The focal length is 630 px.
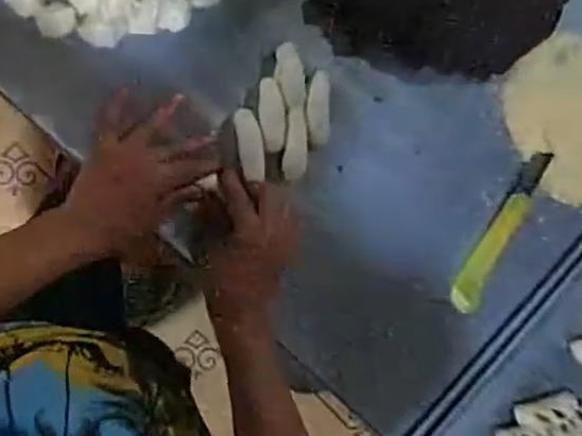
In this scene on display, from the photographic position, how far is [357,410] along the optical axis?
70.0 cm

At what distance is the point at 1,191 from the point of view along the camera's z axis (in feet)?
4.234

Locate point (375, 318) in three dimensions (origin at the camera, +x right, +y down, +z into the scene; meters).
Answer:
(0.081, 0.102, 0.700)

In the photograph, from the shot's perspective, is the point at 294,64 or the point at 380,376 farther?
the point at 380,376

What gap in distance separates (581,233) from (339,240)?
0.790ft

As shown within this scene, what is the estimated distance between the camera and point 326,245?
0.692m

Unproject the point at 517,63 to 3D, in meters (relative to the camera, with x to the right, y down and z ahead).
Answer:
(0.221, -0.159, 0.686)

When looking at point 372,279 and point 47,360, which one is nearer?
point 47,360

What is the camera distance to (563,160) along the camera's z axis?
0.723 m

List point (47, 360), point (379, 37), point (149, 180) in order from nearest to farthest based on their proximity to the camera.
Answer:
point (47, 360) < point (149, 180) < point (379, 37)

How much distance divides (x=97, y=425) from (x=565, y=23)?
0.692 meters

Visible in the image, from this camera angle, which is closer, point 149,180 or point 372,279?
point 149,180

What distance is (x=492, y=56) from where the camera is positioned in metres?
0.672

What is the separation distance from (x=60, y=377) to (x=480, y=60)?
496 mm

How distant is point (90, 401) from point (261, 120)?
1.004 ft

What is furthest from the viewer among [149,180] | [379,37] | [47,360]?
[379,37]

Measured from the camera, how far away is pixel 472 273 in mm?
708

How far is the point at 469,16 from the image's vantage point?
2.128ft

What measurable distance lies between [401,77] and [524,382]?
337mm

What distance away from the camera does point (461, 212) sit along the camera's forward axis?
2.324 ft

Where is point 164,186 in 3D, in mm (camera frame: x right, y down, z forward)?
(-121, -30, 587)

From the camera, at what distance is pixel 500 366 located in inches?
28.02

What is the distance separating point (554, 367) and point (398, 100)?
0.319 m
